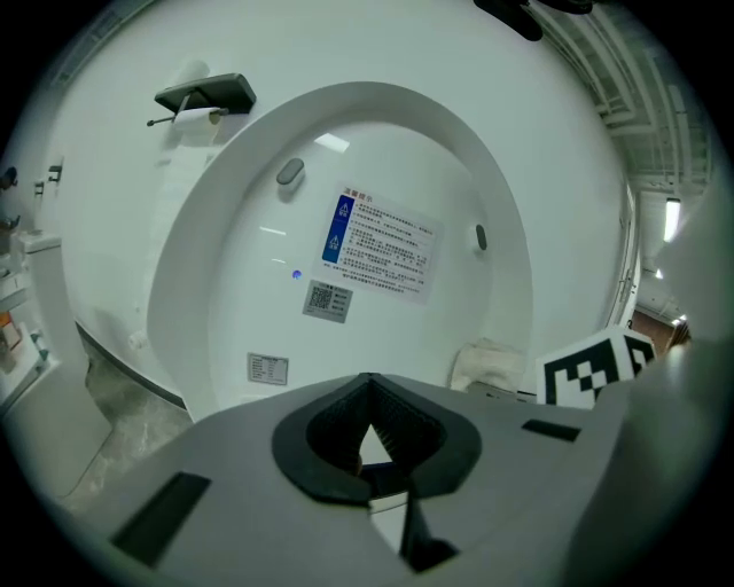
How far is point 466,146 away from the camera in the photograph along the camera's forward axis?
19.4 centimetres

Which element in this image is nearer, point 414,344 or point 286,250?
point 286,250

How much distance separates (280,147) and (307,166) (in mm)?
41

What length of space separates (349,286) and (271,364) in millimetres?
130

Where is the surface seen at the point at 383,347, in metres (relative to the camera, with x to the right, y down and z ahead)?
(0.020, 0.069, 0.211)

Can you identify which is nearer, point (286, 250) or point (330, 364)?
point (286, 250)

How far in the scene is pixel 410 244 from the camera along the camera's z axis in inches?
8.20

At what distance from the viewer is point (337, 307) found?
193 millimetres

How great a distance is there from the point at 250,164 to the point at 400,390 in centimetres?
23.4

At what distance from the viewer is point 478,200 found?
0.23m

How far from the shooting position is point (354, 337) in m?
0.20

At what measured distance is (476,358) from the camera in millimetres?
190

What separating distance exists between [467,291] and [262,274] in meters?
0.27

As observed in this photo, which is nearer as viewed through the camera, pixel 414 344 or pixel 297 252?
pixel 297 252

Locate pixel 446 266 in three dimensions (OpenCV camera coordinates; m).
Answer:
(0.108, -0.036, 0.224)

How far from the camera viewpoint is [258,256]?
0.539 feet

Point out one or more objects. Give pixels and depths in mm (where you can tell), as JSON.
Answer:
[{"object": "cloth", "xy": [486, 367], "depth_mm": 174}, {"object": "lid", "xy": [354, 251], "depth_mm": 193}, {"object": "toilet paper holder", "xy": [208, 98]}]

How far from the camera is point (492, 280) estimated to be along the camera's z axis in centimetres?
24.3
